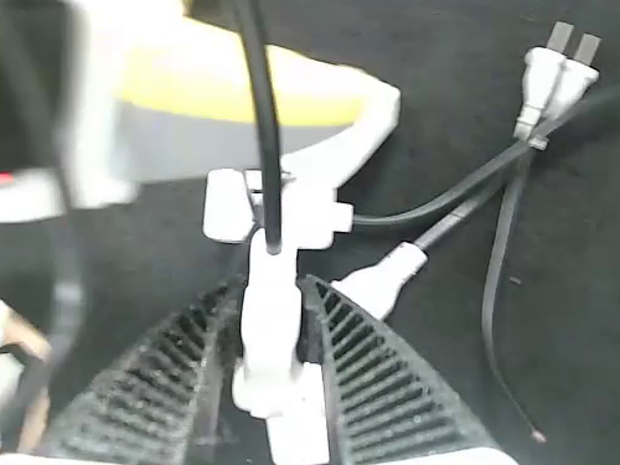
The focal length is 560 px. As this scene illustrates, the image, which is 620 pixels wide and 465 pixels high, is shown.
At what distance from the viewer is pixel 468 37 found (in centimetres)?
25.0

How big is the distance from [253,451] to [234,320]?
0.132m

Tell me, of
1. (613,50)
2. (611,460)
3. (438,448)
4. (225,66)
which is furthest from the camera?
(613,50)

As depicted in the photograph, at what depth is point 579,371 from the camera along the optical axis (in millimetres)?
231

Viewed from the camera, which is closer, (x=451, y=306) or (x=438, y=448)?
(x=438, y=448)

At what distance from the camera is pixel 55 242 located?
245mm

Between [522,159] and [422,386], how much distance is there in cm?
17.4

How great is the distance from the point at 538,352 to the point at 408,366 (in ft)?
0.508

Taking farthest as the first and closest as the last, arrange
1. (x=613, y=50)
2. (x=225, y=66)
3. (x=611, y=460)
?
(x=613, y=50) → (x=611, y=460) → (x=225, y=66)

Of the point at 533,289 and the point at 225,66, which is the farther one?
the point at 533,289

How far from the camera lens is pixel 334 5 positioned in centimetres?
25.4

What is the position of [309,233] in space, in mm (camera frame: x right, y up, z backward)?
(0, 0, -221)

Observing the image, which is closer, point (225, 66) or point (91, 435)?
point (91, 435)

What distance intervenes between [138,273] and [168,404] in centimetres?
16.0

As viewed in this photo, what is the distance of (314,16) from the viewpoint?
0.254 m

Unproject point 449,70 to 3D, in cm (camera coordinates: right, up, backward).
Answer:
(6.2, 7.2, -24.8)

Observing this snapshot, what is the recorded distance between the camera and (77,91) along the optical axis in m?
0.101

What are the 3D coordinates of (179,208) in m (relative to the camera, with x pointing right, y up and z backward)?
(-0.057, 0.010, -0.245)

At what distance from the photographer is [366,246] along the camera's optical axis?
9.48 inches

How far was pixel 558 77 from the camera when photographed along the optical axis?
24.2 centimetres

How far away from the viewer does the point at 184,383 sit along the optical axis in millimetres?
96

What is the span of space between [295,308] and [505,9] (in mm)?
194

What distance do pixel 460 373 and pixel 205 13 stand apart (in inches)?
6.61
